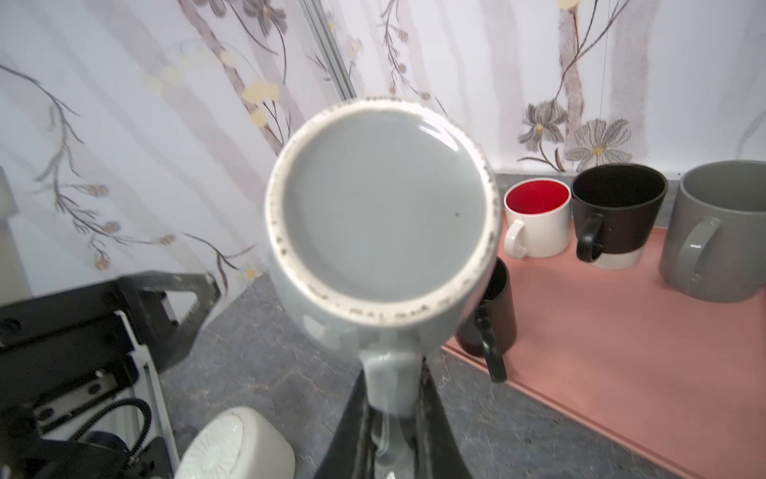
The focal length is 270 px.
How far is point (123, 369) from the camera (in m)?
0.18
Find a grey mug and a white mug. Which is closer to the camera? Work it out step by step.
Grey mug: pixel (714, 252), depth: about 25.1 cm
White mug: pixel (538, 198), depth: about 41.1 cm
Comparison: 25.1 < 41.1
Answer: grey mug
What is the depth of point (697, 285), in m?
0.28
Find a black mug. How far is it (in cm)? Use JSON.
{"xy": [618, 193], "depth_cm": 34.3}
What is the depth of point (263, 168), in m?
0.67
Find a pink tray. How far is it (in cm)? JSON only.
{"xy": [647, 361], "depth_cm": 26.8}
